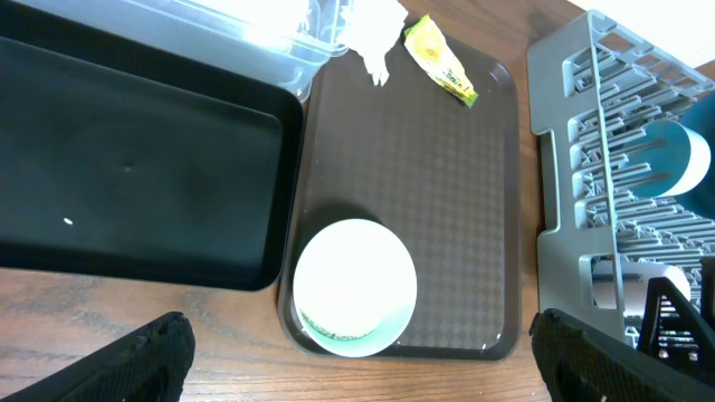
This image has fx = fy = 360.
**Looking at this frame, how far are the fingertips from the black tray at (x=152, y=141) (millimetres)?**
around 298 millimetres

